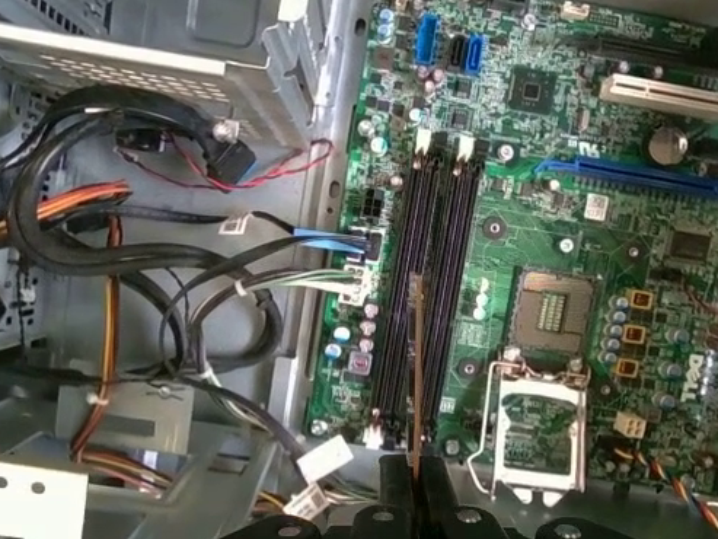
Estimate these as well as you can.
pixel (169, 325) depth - 27.7cm
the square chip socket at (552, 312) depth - 30.1cm
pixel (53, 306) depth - 30.5cm
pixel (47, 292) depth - 30.4cm
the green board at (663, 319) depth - 30.3cm
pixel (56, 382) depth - 25.9cm
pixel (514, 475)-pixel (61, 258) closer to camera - Pixel (61, 258)
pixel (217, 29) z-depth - 30.6cm
